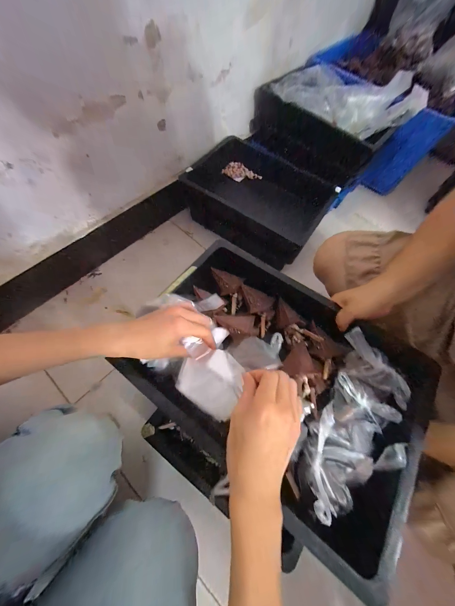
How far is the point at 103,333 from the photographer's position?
25.6 centimetres

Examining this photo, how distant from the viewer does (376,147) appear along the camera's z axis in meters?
0.66

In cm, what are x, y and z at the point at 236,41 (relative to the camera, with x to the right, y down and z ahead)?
(2.4, -71.4, 55.1)

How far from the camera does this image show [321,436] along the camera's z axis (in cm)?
28.2

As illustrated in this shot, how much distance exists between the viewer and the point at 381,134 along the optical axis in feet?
2.09

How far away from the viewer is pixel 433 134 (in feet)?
2.24

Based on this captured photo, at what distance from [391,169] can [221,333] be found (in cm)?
97.9

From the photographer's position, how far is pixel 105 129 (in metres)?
0.47

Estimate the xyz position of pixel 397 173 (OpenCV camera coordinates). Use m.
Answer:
(0.696, -0.532, 0.827)

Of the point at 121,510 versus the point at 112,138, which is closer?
the point at 121,510

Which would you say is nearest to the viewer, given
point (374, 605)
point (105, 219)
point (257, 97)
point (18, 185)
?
point (374, 605)

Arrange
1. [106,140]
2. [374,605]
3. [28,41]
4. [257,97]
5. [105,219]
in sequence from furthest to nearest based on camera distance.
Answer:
[257,97] > [105,219] > [106,140] > [28,41] > [374,605]

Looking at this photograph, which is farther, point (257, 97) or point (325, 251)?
point (257, 97)

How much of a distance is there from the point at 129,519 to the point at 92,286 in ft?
2.04

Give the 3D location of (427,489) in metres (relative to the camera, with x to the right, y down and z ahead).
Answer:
(0.301, 0.282, 0.304)

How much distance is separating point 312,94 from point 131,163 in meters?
0.58

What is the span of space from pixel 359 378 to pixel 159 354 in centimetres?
32.9

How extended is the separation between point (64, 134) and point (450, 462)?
85.0 centimetres

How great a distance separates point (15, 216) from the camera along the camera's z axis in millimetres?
440

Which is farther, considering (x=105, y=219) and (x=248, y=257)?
(x=105, y=219)

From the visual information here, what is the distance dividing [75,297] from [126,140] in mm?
474

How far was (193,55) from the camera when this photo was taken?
477mm

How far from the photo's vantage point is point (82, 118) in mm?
382
